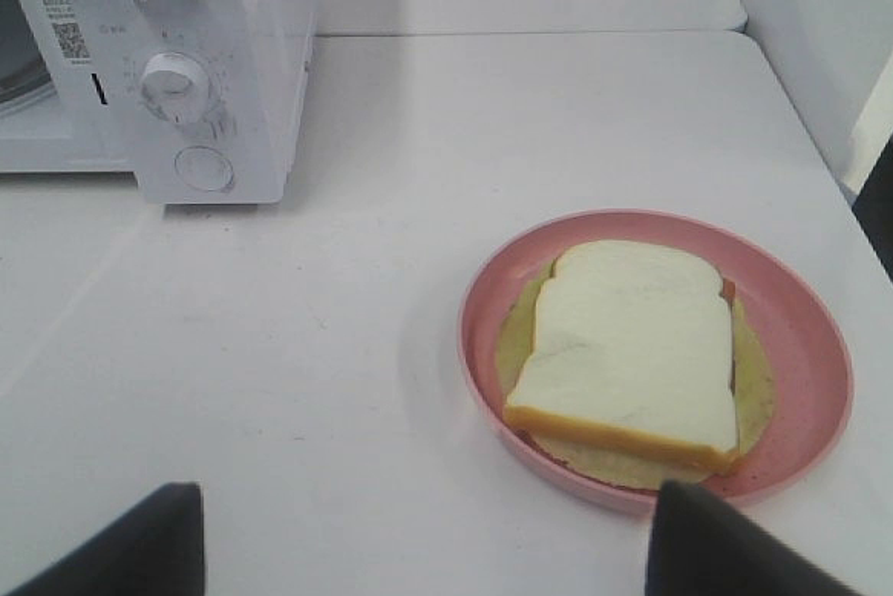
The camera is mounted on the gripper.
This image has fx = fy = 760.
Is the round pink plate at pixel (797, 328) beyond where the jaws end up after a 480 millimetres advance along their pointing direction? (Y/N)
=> N
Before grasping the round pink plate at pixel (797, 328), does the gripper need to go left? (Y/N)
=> N
